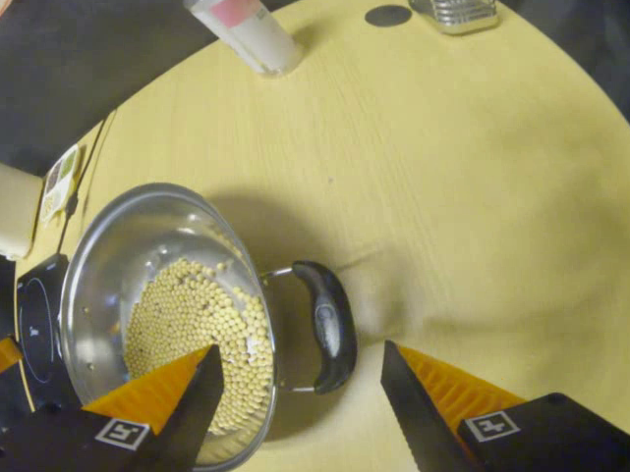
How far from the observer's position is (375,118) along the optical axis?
0.25 meters

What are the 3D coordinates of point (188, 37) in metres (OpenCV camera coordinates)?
(-0.198, -0.356, 0.376)

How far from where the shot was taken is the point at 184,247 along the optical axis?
0.29m

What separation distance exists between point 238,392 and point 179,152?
0.31 m

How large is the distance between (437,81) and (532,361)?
262mm

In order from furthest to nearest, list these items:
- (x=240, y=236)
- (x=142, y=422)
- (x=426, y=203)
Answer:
(x=240, y=236) > (x=426, y=203) > (x=142, y=422)

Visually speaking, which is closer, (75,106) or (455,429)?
(455,429)

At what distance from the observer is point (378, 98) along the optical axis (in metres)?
0.25

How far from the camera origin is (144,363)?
0.28 meters

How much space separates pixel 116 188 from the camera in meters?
0.40

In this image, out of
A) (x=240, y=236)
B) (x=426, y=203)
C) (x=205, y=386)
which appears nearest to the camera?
(x=205, y=386)

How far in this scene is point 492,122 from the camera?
20.6cm

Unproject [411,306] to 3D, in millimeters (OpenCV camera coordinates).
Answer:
(66, 55, 203)

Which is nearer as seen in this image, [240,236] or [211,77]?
[240,236]

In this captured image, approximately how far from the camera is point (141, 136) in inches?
15.99

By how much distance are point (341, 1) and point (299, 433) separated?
1.811ft

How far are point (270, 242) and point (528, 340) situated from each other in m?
0.22

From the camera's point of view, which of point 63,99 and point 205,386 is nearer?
point 205,386

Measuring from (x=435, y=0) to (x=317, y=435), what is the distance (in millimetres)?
438

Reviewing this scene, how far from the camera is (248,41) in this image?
9.95 inches

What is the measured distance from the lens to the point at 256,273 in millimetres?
166

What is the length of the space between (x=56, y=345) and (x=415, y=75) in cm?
57.7

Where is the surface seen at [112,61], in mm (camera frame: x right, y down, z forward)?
(-338, -332, 369)
